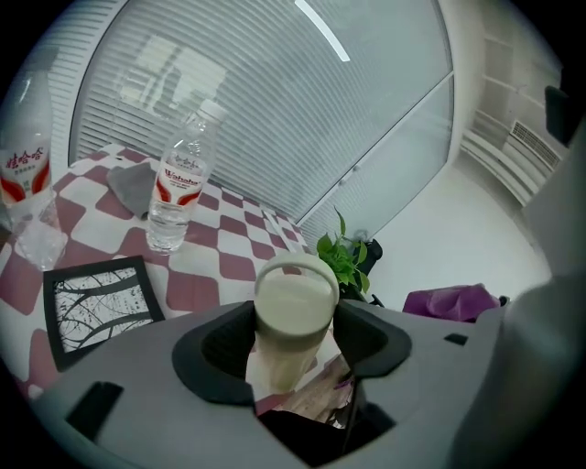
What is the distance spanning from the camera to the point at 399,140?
62.7 centimetres

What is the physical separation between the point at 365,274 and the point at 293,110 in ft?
5.56

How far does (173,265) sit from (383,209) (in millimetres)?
1449

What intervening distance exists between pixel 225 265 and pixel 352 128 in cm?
71.4

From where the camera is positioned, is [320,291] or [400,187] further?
[400,187]

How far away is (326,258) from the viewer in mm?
356

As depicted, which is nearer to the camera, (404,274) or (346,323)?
(346,323)

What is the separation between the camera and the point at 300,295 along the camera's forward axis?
8.0cm

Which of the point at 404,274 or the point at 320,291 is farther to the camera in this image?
the point at 404,274

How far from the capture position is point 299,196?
0.69 meters

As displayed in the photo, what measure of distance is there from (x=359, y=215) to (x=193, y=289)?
1147mm

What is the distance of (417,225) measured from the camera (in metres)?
1.25

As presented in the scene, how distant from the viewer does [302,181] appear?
24.93 inches

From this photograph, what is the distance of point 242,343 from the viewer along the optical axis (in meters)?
0.07

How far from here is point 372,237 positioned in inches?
60.39

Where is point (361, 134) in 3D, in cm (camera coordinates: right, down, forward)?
(32.2, -47.9, 54.0)

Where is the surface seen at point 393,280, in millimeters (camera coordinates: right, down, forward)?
(1130, 535, 1333)

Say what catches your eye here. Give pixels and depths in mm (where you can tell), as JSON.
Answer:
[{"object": "cream drink container", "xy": [296, 310], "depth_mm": 79}, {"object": "red-and-white checked table", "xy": [215, 266], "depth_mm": 243}, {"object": "potted plant", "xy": [344, 257], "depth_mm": 368}, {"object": "water bottle", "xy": [179, 179]}, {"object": "grey rag", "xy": [132, 189]}]
